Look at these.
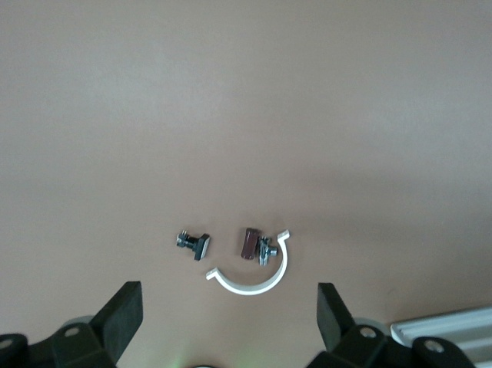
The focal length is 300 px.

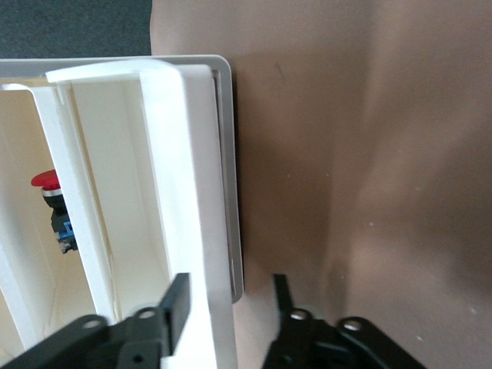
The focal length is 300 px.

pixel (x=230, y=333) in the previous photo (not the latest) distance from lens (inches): 26.7
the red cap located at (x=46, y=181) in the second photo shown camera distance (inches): 10.6
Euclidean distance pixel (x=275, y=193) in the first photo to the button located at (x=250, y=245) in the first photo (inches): 4.7
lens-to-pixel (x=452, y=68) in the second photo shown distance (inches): 4.4
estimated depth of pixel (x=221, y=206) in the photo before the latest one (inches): 24.5
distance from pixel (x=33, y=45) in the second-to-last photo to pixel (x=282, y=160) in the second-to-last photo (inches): 20.7
